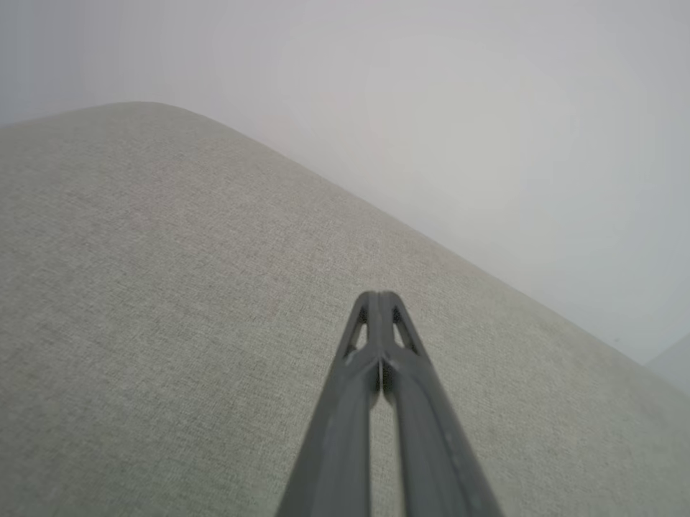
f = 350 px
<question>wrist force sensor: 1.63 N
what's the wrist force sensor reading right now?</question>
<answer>1.63 N</answer>
<question>What depth does the camera see the spot at (314, 161) at?</question>
<answer>615 mm.</answer>
<question>From where this photo was taken, how far away is the plain pale wall at (497, 108)?</question>
<answer>524 mm.</answer>
<question>What distance separates the spot at (464, 110) from the camera?</question>
<answer>534 mm.</answer>
<question>I need to know which is nearer the camera, the spot at (24, 69) or the spot at (520, 359).</question>
<answer>The spot at (520, 359).</answer>
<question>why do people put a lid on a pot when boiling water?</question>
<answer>it traps the heat so the water boils faster.</answer>
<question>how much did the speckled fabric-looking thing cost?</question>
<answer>can't tell from the photo</answer>
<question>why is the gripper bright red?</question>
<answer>it's not red, the gripper is dark grey.</answer>
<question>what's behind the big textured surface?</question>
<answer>there's a plain pale wall behind it.</answer>
